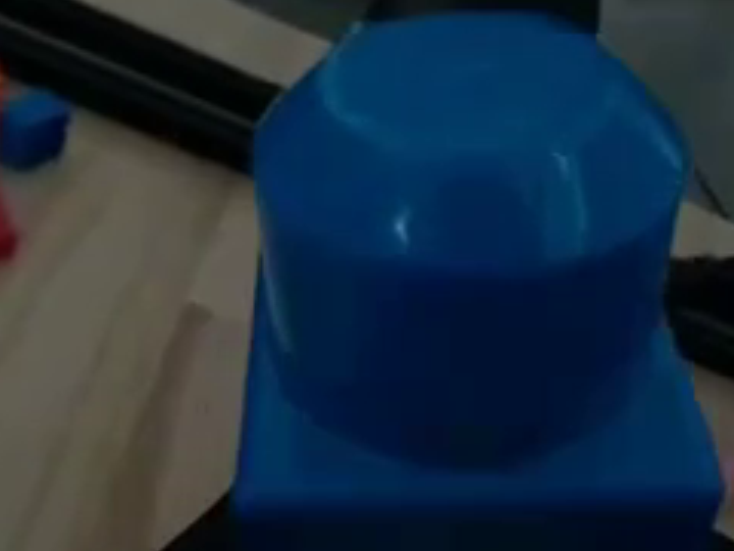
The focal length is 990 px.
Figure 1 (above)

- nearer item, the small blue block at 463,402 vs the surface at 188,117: small blue block at 463,402
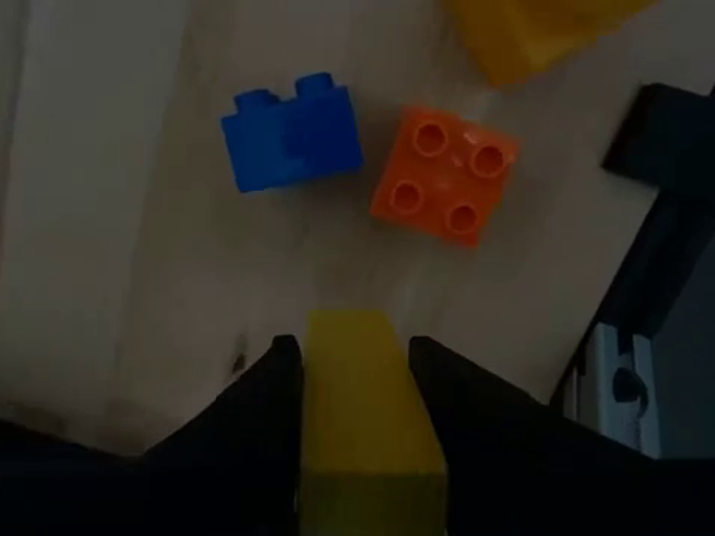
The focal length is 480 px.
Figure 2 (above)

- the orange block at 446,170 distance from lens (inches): 5.0
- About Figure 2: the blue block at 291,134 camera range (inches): 4.5
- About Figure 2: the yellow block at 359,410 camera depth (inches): 3.4
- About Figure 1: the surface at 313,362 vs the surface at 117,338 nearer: surface at 313,362
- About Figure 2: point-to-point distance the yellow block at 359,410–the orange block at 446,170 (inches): 2.7
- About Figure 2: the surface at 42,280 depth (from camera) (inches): 6.2
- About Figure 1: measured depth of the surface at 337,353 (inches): 2.5
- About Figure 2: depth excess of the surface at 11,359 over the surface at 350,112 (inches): 2.0
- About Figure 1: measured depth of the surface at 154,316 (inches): 19.2
